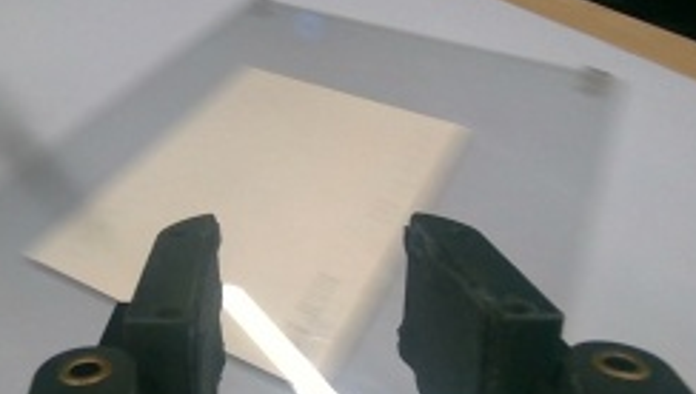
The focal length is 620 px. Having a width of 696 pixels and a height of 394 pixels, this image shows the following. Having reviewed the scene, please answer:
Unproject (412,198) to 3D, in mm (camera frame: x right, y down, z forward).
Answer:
(29, 1, 298)

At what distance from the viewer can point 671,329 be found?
9.82 inches

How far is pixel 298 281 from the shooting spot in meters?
0.251

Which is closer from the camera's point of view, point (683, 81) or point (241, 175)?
point (241, 175)

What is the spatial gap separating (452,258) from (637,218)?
0.241 m

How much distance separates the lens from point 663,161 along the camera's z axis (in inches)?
13.25

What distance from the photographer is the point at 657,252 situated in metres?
0.283

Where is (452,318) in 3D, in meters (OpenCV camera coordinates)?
(0.013, 0.016, 0.084)

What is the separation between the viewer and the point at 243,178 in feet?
0.983

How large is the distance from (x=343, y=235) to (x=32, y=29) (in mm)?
280

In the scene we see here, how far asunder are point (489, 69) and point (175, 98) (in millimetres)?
191

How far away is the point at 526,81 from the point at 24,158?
289 mm

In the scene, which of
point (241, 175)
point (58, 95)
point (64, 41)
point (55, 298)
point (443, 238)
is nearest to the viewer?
point (443, 238)

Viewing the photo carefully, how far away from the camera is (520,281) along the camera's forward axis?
0.274 feet

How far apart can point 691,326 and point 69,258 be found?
0.812 ft

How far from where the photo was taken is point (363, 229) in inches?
10.92

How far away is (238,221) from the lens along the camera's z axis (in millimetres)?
275

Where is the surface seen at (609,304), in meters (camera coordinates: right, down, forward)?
(0.100, 0.042, 0.256)

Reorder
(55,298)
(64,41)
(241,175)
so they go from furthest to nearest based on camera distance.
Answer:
(64,41)
(241,175)
(55,298)

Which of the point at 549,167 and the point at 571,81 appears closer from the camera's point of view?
the point at 549,167

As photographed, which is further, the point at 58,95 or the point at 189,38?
the point at 189,38

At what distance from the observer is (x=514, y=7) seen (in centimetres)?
47.5

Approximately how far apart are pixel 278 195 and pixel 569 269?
0.129 m
